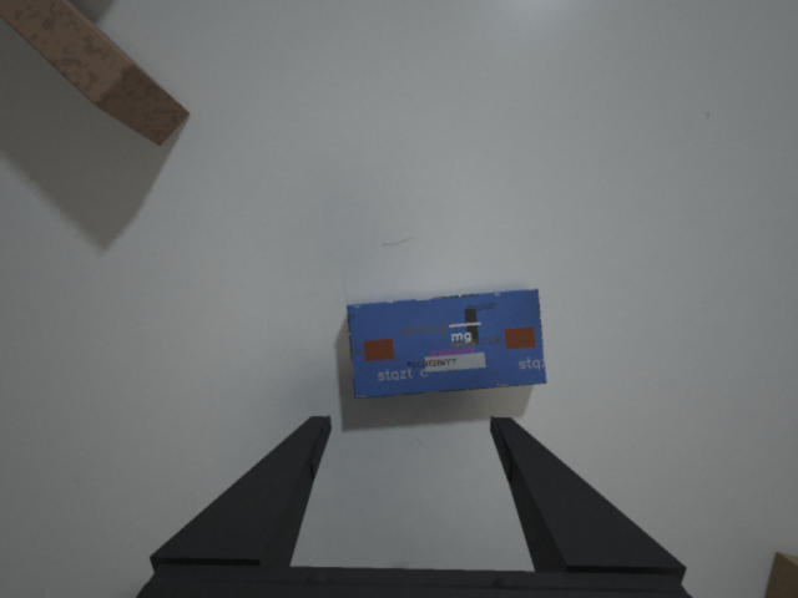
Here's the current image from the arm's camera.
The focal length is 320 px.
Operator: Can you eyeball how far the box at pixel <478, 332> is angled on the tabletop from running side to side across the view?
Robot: approximately 5 degrees
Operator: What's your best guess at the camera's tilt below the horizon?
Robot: approximately 89 degrees
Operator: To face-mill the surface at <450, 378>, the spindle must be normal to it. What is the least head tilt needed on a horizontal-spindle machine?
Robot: approximately 90 degrees
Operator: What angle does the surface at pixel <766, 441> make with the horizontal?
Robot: approximately 0 degrees
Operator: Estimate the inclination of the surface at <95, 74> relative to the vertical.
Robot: approximately 90 degrees
